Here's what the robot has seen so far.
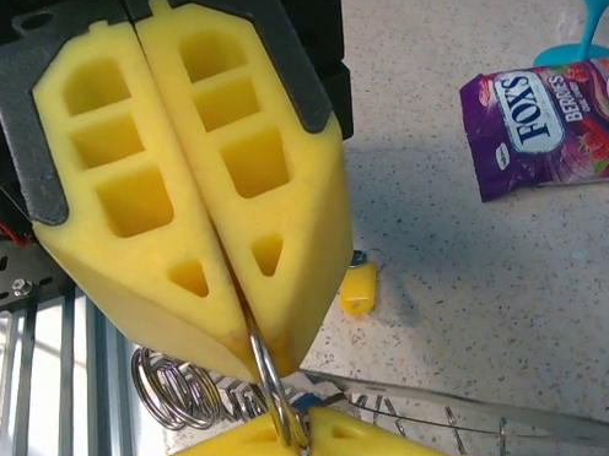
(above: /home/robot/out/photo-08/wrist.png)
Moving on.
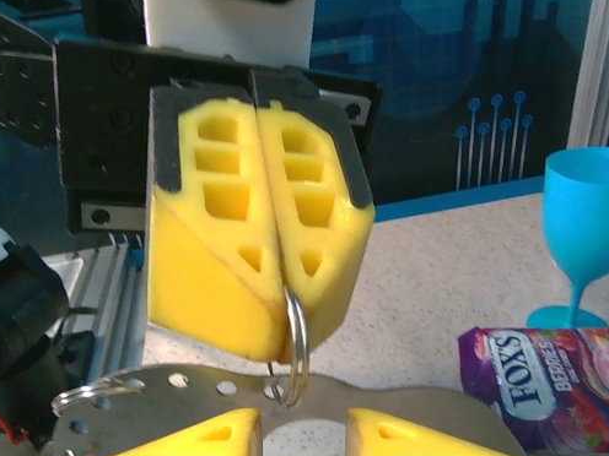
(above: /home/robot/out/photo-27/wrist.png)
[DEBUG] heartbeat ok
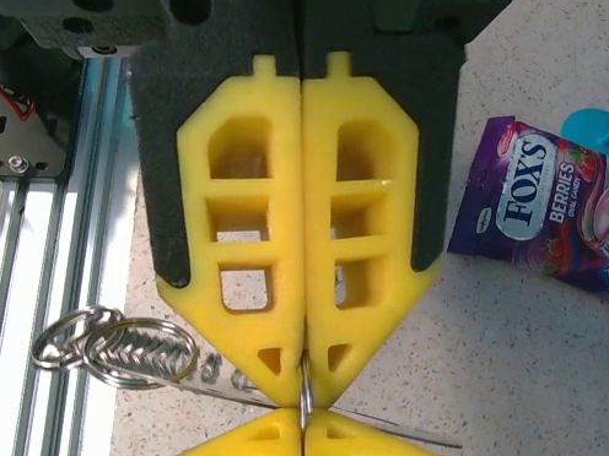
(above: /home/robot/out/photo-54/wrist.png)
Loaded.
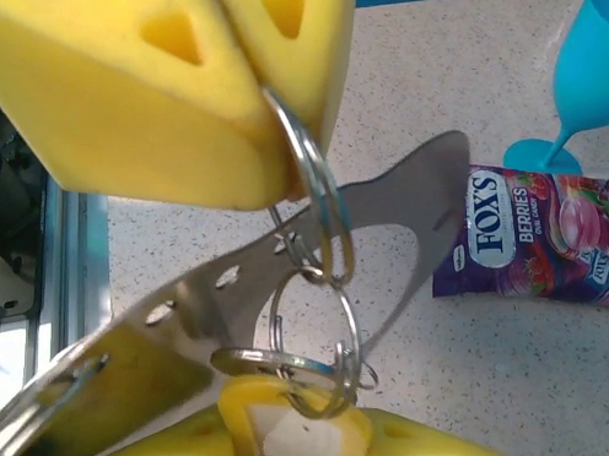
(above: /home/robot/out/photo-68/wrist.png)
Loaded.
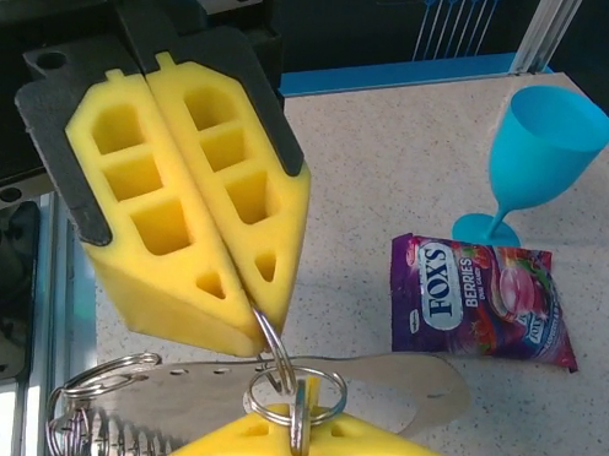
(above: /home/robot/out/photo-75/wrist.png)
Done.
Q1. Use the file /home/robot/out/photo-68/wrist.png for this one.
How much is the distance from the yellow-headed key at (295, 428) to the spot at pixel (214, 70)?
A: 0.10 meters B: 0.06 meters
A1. B

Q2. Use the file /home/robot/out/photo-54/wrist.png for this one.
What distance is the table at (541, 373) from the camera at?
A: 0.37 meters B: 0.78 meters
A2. A

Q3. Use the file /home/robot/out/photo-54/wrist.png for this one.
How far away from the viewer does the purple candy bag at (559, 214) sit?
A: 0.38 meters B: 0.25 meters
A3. A

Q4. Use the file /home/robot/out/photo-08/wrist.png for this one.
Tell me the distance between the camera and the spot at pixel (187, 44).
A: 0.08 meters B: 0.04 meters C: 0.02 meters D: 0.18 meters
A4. A

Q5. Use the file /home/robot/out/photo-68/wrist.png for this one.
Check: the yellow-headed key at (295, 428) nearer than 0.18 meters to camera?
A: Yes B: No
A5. A

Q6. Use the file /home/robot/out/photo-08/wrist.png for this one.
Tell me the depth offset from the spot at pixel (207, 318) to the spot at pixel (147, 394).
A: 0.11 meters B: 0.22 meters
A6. B

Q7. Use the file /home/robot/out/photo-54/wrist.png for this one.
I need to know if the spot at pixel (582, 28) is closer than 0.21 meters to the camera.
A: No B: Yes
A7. A

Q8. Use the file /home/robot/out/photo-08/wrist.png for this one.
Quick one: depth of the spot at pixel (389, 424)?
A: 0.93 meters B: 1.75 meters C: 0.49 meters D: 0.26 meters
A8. D

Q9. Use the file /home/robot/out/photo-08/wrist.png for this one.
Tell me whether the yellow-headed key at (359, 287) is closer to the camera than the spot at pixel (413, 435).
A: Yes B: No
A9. B

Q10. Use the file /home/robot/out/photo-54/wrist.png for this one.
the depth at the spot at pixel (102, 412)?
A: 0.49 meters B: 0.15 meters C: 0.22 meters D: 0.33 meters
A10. D

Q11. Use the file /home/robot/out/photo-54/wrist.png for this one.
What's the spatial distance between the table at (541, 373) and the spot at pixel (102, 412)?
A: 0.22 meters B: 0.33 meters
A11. B

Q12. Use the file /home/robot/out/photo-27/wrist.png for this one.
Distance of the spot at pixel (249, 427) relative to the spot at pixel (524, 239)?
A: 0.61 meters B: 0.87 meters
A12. A

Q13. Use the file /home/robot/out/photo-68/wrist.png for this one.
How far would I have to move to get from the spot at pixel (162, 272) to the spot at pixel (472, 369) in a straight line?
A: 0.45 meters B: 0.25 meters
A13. B

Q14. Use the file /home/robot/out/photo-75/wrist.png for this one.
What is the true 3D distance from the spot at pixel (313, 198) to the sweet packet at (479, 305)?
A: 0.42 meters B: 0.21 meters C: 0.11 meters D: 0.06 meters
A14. B

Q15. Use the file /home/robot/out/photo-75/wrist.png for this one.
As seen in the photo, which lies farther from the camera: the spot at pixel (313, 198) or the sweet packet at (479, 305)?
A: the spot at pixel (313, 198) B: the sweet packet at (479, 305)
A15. A

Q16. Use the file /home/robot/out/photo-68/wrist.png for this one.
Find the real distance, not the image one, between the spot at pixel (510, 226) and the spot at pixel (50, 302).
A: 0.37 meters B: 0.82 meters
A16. A

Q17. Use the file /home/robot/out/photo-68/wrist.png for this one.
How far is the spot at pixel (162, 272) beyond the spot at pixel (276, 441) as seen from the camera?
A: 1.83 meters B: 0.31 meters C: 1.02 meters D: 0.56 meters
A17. B

